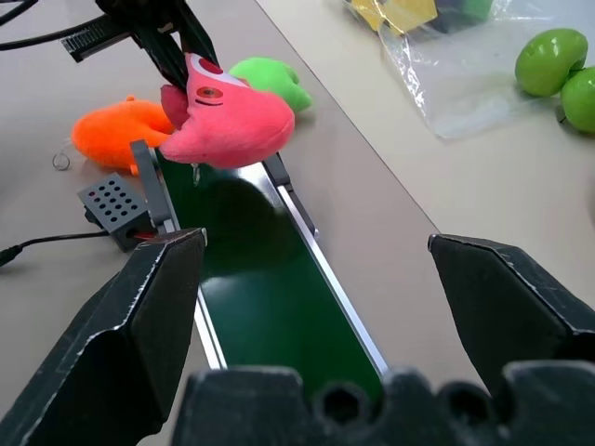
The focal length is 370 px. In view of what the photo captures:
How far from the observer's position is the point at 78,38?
0.24 m

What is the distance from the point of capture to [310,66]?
0.47 m

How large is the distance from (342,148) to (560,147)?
235 mm

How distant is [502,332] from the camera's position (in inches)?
2.79

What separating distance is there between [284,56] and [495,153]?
28.5 centimetres

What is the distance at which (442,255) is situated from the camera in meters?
0.10

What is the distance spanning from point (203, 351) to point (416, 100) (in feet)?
1.17

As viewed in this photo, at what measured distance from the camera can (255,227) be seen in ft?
0.85

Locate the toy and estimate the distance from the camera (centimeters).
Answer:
(228, 116), 21.9 centimeters

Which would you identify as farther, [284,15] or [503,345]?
[284,15]

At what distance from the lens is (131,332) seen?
5.8 centimetres

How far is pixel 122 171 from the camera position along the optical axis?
35.6 cm

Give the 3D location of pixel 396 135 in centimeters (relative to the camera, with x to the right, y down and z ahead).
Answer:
(11.4, -9.3, 40.3)

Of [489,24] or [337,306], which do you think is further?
[489,24]

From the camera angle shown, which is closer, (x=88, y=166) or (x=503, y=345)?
(x=503, y=345)

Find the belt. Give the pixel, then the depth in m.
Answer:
[271,307], 0.223 m

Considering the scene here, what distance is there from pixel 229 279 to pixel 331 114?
259 mm

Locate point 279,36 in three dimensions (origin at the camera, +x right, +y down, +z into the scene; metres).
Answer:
(-0.017, -0.257, 0.516)

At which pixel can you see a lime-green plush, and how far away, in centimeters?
[271,79], 38.2 centimeters

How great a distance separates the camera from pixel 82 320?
0.06m
